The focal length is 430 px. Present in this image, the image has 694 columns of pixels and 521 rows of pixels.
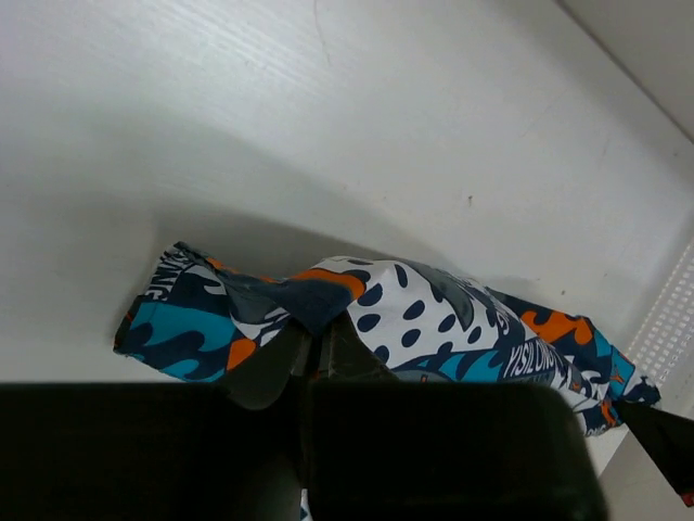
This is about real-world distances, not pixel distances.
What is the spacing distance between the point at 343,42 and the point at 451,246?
0.651 ft

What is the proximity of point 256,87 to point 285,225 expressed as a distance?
0.094 metres

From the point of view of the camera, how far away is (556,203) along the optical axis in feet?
1.423

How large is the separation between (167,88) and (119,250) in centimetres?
10.2

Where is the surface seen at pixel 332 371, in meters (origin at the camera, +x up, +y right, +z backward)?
(-0.021, -0.002, -0.084)

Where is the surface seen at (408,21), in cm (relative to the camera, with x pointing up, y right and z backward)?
(17.5, 4.8, -29.5)

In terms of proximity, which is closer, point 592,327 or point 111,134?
point 111,134

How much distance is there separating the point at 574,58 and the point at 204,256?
1.196 ft

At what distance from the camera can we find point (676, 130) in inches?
18.82

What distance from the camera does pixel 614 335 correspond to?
584 mm

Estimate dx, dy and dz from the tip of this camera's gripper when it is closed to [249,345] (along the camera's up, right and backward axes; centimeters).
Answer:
(-3.3, -5.2, -11.8)

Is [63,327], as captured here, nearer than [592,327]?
Yes

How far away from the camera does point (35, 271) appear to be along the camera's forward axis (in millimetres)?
245

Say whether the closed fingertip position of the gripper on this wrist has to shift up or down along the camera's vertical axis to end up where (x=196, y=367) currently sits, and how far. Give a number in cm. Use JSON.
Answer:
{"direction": "down", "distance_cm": 4.7}

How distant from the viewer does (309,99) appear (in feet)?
0.925

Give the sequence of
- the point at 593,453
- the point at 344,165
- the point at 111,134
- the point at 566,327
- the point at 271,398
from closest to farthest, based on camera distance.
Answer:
the point at 271,398, the point at 111,134, the point at 344,165, the point at 566,327, the point at 593,453

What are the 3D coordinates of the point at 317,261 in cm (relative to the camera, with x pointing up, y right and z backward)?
(0.5, -1.8, -32.4)

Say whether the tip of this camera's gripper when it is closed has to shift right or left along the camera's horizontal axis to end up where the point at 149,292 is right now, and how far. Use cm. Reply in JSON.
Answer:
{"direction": "left", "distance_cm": 11.4}

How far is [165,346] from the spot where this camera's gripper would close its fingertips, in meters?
0.158

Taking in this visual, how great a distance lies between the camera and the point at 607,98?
41.1 centimetres

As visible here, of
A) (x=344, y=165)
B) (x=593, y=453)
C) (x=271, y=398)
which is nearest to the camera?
(x=271, y=398)

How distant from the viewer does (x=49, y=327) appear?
0.258m

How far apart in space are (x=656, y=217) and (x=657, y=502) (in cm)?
52.7

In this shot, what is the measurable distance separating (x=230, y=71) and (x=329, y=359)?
225mm

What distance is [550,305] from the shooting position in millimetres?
491

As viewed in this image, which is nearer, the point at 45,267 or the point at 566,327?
the point at 45,267

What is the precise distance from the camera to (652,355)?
0.649m
